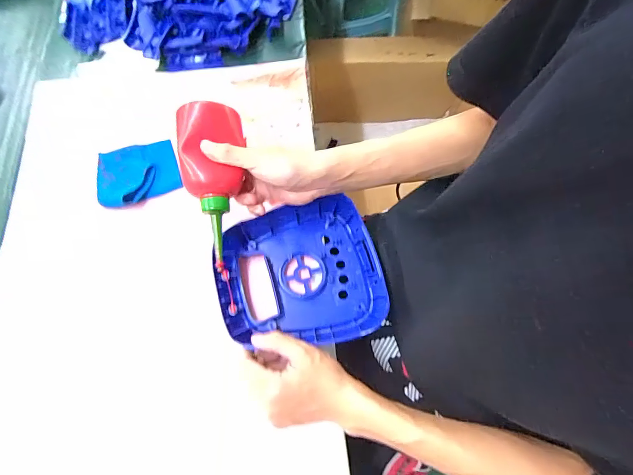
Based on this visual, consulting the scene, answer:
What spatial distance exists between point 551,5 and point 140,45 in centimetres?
55.4

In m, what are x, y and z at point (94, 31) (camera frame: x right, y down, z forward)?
(-0.346, -0.321, 0.542)

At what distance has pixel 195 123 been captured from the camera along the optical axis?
34.7cm

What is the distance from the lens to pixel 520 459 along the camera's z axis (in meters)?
0.312

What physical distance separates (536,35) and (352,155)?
181 mm

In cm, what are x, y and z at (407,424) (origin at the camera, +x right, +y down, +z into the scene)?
(8.4, 17.4, 32.5)

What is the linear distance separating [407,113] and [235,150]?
1132mm

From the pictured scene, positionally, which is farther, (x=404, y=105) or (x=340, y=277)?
(x=404, y=105)

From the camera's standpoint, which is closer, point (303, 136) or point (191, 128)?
point (191, 128)

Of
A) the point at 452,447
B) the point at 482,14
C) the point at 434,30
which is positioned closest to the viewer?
the point at 452,447

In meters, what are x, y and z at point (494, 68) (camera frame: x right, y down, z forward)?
(0.156, -0.148, 0.306)

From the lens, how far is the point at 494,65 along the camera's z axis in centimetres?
30.4

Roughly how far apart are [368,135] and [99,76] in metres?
1.008

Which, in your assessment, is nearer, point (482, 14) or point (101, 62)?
point (101, 62)

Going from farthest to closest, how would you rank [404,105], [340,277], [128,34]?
[404,105], [128,34], [340,277]

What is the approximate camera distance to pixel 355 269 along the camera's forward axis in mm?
418

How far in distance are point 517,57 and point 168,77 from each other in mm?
470

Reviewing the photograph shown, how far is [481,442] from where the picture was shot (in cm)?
32.2

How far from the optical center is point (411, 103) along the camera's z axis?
50.54 inches

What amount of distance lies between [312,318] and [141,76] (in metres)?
0.449

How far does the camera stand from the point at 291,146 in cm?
48.6

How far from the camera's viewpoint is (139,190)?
440mm

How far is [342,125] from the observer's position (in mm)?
1351
